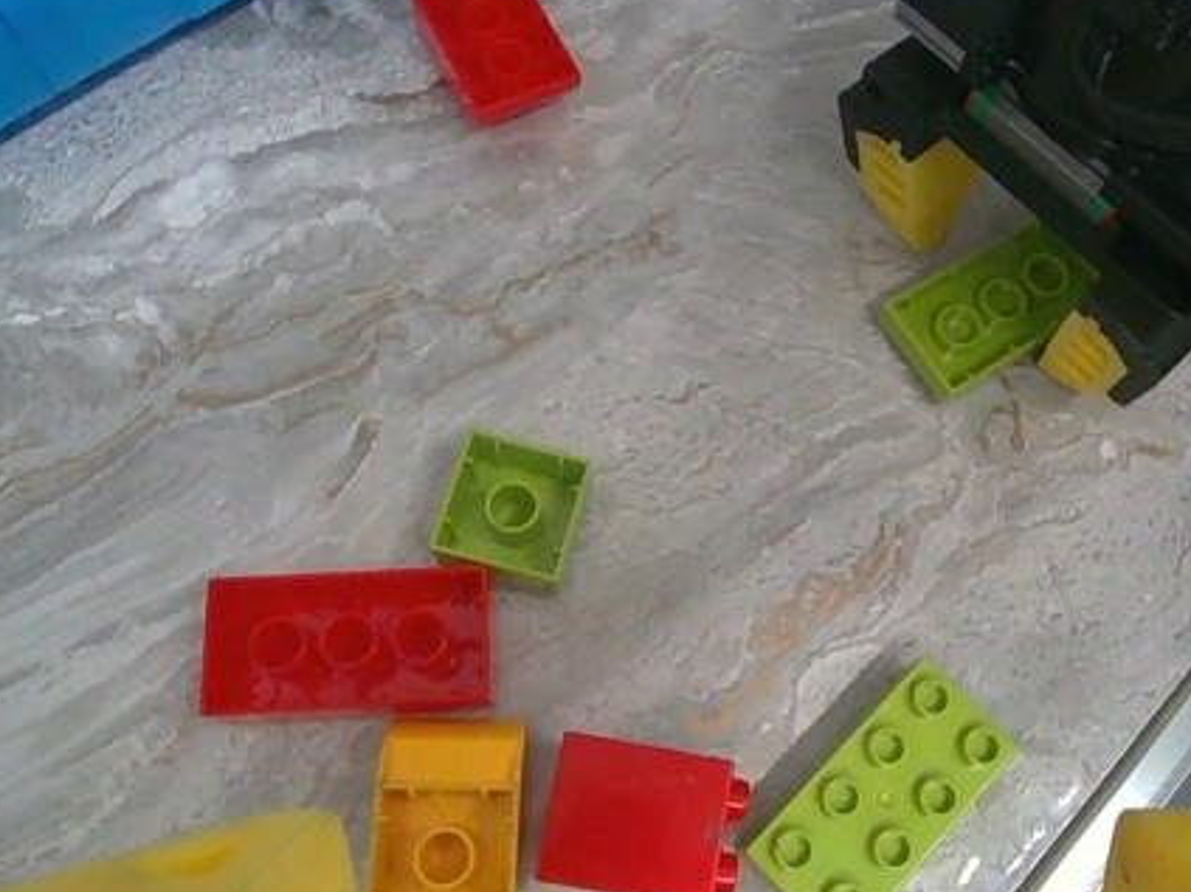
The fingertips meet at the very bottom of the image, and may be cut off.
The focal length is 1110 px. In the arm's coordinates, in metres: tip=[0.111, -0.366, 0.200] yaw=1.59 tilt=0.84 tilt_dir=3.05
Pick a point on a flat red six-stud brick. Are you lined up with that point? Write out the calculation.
Flat red six-stud brick: at (347, 640)
Spot straight below the gripper: (642, 889)
Error right in the picture ~ -0.069 m
Error up in the picture ~ 0.053 m
Picture right, in the arm's axes = (cos(yaw), sin(yaw)) = (cos(1.59), sin(1.59)) = (-0.019, 1.000)
Picture up, in the arm's axes = (-sin(yaw), cos(yaw)) = (-1.000, -0.019)
Move = error right * picture right + error up * picture up = -0.069 * (-0.019, 1.000) + 0.053 * (-1.000, -0.019) = (-0.052, -0.070) m
Goal = tip + move = (0.111, -0.366) + (-0.052, -0.070) = (0.059, -0.436) m
Length of the move = sqrt((-0.052)**2 + (-0.070)**2) = 0.087 m
Lined up (within 0.02 m)? 0.087 >= 0.02, so no
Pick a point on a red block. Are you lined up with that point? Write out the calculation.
Red block: at (637, 817)
Spot straight below the gripper: (642, 889)
Error right in the picture ~ -0.002 m
Error up in the picture ~ 0.014 m
Picture right, in the arm's axes = (cos(yaw), sin(yaw)) = (cos(1.59), sin(1.59)) = (-0.019, 1.000)
Picture up, in the arm's axes = (-sin(yaw), cos(yaw)) = (-1.000, -0.019)
Move = error right * picture right + error up * picture up = -0.002 * (-0.019, 1.000) + 0.014 * (-1.000, -0.019) = (-0.014, -0.002) m
Goal = tip + move = (0.111, -0.366) + (-0.014, -0.002) = (0.097, -0.368) m
Length of the move = sqrt((-0.014)**2 + (-0.002)**2) = 0.014 m
Lined up (within 0.02 m)? 0.014 < 0.02, so yes
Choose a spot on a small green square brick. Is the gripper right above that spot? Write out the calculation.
Small green square brick: at (511, 505)
Spot straight below the gripper: (642, 889)
Error right in the picture ~ -0.034 m
Error up in the picture ~ 0.089 m
Picture right, in the arm's axes = (cos(yaw), sin(yaw)) = (cos(1.59), sin(1.59)) = (-0.019, 1.000)
Picture up, in the arm's axes = (-sin(yaw), cos(yaw)) = (-1.000, -0.019)
Move = error right * picture right + error up * picture up = -0.034 * (-0.019, 1.000) + 0.089 * (-1.000, -0.019) = (-0.088, -0.036) m
Goal = tip + move = (0.111, -0.366) + (-0.088, -0.036) = (0.023, -0.402) m
Length of the move = sqrt((-0.088)**2 + (-0.036)**2) = 0.095 m
Lined up (within 0.02 m)? 0.095 >= 0.02, so no
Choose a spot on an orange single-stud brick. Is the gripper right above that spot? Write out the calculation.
Orange single-stud brick: at (446, 856)
Spot straight below the gripper: (642, 889)
Error right in the picture ~ -0.043 m
Error up in the picture ~ 0.006 m
Picture right, in the arm's axes = (cos(yaw), sin(yaw)) = (cos(1.59), sin(1.59)) = (-0.019, 1.000)
Picture up, in the arm's axes = (-sin(yaw), cos(yaw)) = (-1.000, -0.019)
Move = error right * picture right + error up * picture up = -0.043 * (-0.019, 1.000) + 0.006 * (-1.000, -0.019) = (-0.005, -0.043) m
Goal = tip + move = (0.111, -0.366) + (-0.005, -0.043) = (0.106, -0.409) m
Length of the move = sqrt((-0.005)**2 + (-0.043)**2) = 0.043 m
Lined up (within 0.02 m)? 0.043 >= 0.02, so no
